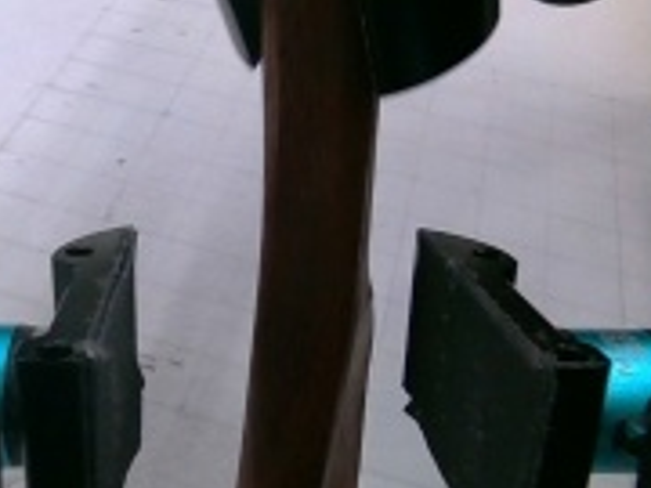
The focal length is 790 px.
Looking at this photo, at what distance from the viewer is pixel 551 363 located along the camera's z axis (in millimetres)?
77

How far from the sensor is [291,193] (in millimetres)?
101

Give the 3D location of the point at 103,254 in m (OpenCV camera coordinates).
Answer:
(-0.028, 0.001, 0.095)

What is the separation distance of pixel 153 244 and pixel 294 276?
0.547 feet

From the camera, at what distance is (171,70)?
31.2cm

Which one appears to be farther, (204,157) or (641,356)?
(204,157)

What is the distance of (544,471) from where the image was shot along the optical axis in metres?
0.08

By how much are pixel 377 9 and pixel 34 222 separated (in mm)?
182

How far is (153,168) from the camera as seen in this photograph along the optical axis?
0.896ft

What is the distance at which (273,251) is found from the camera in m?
0.09

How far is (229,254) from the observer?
9.92 inches

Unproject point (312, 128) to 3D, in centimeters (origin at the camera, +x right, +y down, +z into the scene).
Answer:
(-0.2, -1.4, 9.9)

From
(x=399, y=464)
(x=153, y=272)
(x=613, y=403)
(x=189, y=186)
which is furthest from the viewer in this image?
(x=189, y=186)

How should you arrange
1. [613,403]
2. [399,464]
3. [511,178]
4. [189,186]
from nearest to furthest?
[613,403] → [399,464] → [189,186] → [511,178]

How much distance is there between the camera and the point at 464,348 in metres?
0.09

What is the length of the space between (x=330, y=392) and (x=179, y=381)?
13.9 cm

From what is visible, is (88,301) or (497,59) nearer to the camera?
(88,301)

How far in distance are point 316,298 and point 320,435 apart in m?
0.01

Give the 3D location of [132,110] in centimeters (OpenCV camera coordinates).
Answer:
(-7.4, -5.1, 29.2)

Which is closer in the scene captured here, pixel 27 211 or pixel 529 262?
pixel 27 211

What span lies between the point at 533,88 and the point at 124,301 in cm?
28.6

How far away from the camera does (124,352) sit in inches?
3.46

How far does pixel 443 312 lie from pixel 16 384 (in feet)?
0.17
